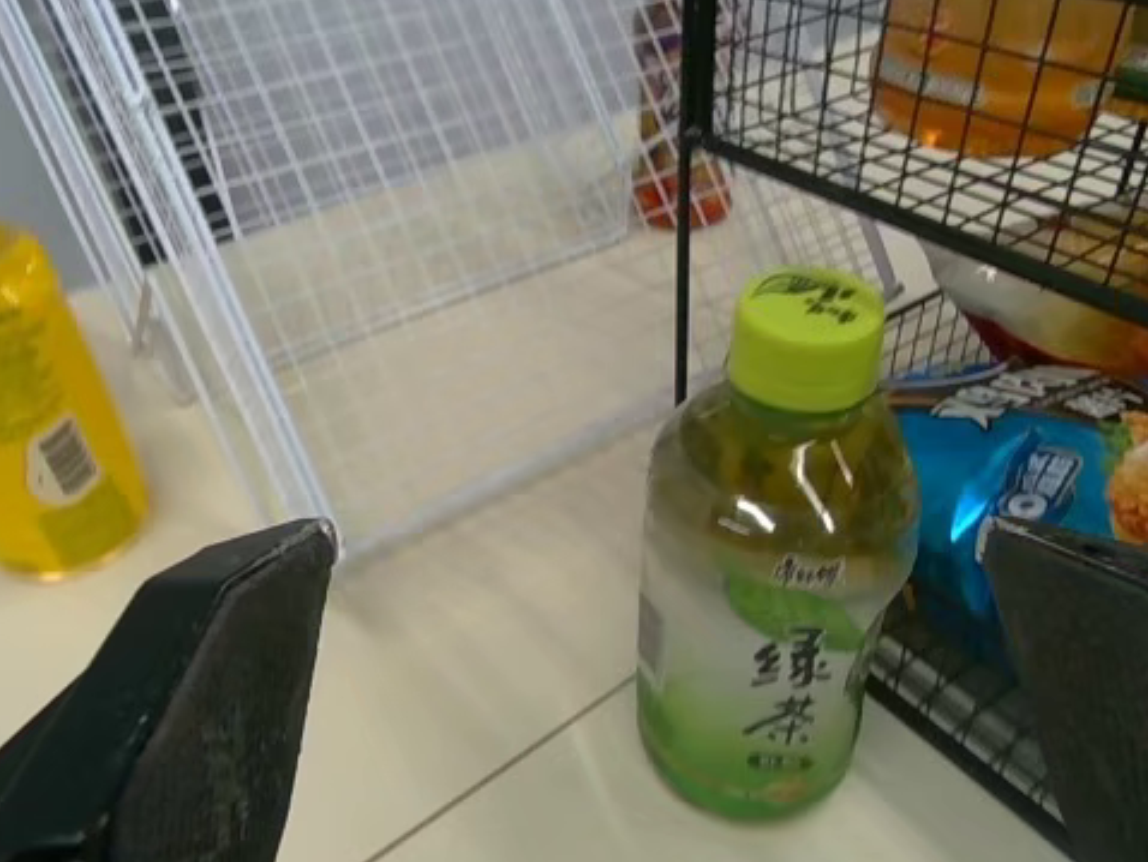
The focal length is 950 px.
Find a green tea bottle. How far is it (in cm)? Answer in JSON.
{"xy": [781, 493], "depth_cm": 20.5}
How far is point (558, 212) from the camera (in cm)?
57.5
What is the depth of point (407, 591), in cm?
35.1
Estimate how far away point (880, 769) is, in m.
0.28
